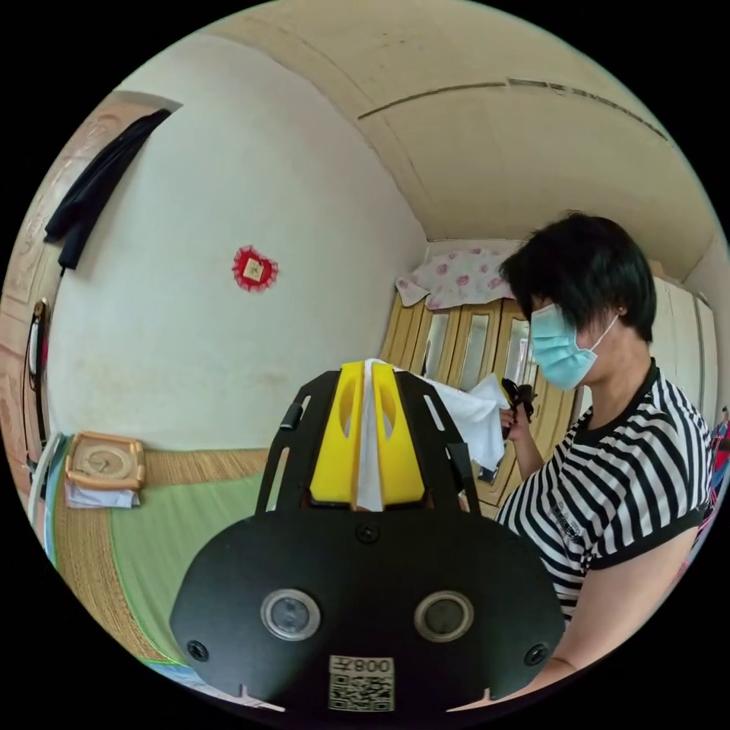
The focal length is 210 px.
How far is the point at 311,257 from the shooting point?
49.76 inches

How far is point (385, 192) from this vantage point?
165.5cm

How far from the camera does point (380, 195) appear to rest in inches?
63.63

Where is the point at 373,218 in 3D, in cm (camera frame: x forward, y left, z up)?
(162.4, -5.9, 135.5)

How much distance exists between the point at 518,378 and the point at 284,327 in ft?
5.800

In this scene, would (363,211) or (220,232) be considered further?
(363,211)

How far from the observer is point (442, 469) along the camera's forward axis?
6.7 centimetres

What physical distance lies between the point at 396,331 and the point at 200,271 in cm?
168.1

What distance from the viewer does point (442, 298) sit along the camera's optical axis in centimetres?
182.9

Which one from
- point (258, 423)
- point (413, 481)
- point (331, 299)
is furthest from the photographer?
point (331, 299)

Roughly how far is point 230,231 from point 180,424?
1014 mm

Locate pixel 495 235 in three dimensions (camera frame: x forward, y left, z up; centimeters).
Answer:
(203.8, -157.0, 166.6)

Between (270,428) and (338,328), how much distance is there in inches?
34.35

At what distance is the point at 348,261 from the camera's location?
1532mm

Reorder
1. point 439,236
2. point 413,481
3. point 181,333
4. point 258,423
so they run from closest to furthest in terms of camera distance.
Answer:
point 413,481
point 181,333
point 258,423
point 439,236

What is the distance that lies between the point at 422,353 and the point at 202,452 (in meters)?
1.799

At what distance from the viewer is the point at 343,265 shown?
4.899 ft

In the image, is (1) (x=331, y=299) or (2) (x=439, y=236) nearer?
(1) (x=331, y=299)

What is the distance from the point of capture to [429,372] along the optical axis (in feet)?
6.106

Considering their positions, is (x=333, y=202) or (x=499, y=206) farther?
(x=499, y=206)

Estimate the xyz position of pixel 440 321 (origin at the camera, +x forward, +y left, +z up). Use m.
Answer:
(1.875, -0.675, 0.463)

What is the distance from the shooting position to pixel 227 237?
2.695 ft

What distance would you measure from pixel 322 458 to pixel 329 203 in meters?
1.700
